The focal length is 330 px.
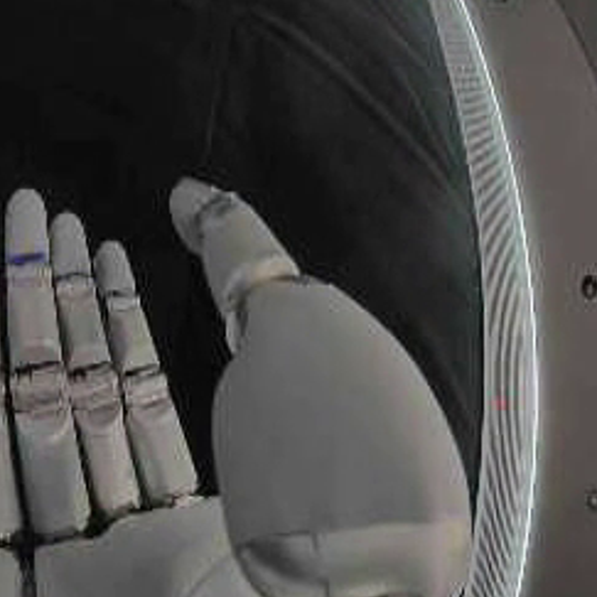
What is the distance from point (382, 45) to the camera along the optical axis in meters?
1.29

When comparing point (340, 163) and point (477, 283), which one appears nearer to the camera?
point (340, 163)

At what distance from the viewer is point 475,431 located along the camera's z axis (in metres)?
1.28

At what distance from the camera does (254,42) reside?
0.79 meters

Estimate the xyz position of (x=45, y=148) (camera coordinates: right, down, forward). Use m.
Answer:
(-0.403, -0.210, 0.417)

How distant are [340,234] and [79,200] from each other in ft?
2.00

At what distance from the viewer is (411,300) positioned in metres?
1.04

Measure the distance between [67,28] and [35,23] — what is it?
0.07 meters

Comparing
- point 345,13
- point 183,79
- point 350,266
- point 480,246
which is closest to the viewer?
point 183,79

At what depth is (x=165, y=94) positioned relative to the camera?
0.59m

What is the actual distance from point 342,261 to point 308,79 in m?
0.43

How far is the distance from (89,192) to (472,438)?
1455 millimetres

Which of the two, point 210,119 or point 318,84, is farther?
point 318,84

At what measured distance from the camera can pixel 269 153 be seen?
74.6cm

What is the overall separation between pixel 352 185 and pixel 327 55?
38.2 cm

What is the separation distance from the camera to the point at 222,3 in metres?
0.74

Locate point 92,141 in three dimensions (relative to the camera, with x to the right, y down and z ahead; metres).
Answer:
(-0.346, -0.229, 0.477)

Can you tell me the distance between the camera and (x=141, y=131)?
21.42 inches

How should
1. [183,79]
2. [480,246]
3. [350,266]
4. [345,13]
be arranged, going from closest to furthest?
[183,79], [350,266], [345,13], [480,246]

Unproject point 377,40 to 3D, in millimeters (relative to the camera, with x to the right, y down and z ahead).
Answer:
(378, -858, 1270)

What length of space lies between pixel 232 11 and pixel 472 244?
4.234ft

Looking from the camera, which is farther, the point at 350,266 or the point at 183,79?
the point at 350,266

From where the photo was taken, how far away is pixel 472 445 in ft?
4.11
